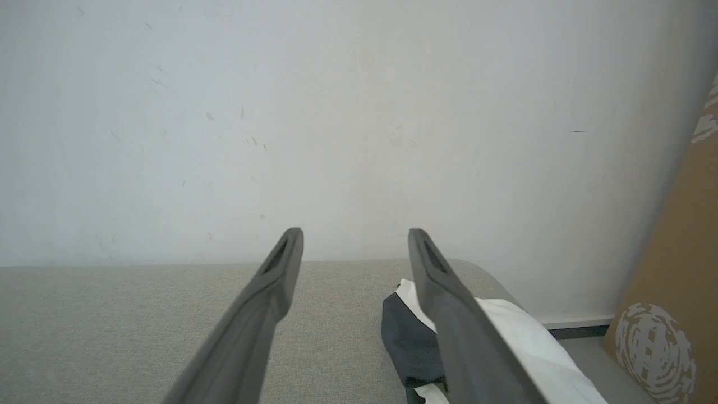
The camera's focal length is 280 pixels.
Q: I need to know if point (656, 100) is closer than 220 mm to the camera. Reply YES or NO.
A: NO.
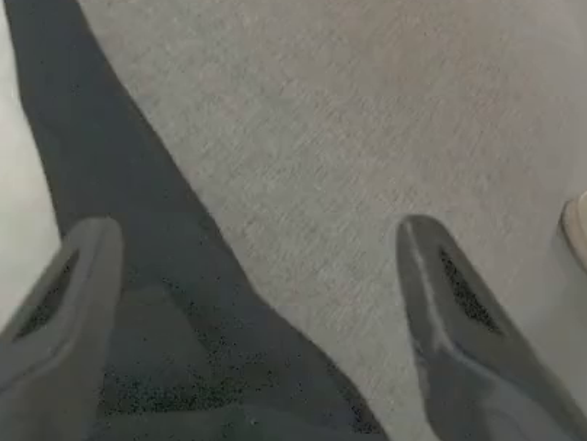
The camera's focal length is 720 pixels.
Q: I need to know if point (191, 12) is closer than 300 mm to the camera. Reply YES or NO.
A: YES.
